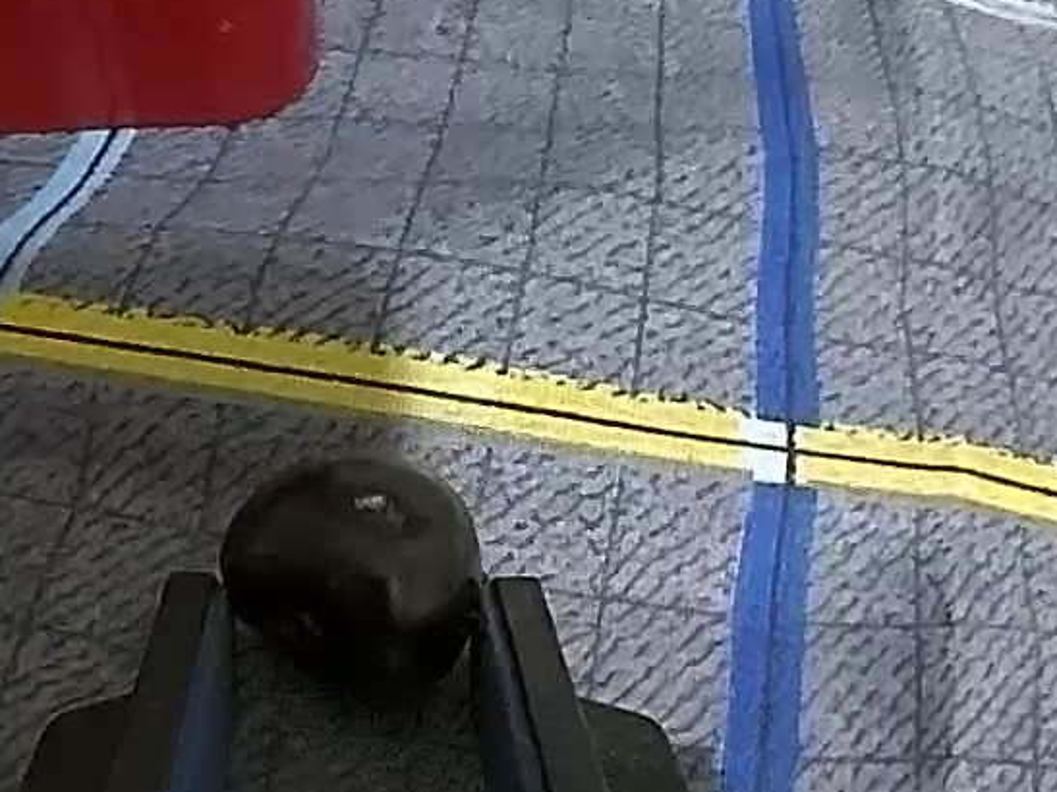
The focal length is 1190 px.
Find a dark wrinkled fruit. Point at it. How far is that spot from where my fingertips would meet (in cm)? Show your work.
Where the fingertips would meet: at (362, 636), depth: about 12.9 cm
Dark wrinkled fruit: at (350, 563), depth: about 11.4 cm
Forward = object depth - fingertip depth = 11.4 - 12.9 = -1.5 cm
Right of the fingertips: about -0.1 cm
Down from the fingertips: about -1.2 cm
Total distance = sqrt(forward^2 + right^2 + down^2) = sqrt((-1.5)^2 + (-0.1)^2 + (-1.2)^2) = 1.9 cm
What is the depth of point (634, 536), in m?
0.140
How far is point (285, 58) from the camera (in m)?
0.179
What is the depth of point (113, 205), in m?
0.173
